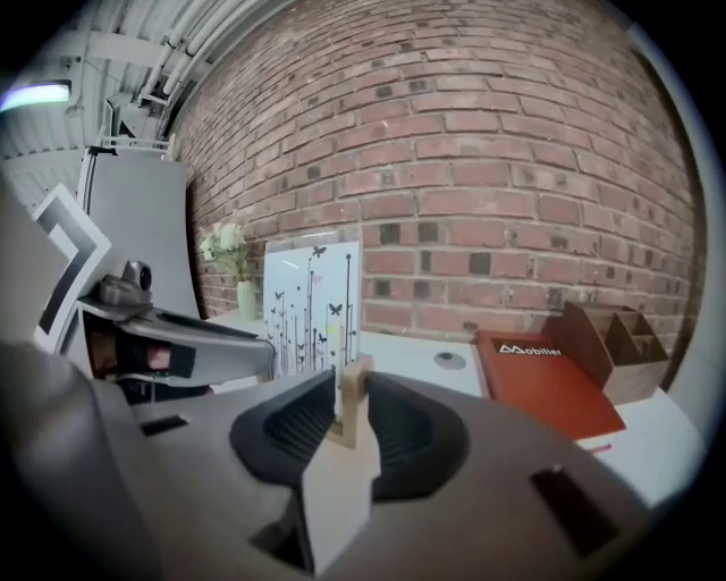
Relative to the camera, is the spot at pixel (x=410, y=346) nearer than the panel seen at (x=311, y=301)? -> Nope.
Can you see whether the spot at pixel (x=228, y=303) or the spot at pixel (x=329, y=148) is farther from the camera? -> The spot at pixel (x=228, y=303).
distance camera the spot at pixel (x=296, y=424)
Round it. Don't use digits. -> Seven centimetres.
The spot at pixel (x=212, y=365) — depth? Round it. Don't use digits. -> Nine centimetres.
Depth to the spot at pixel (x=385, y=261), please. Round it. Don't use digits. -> Thirty-six centimetres.
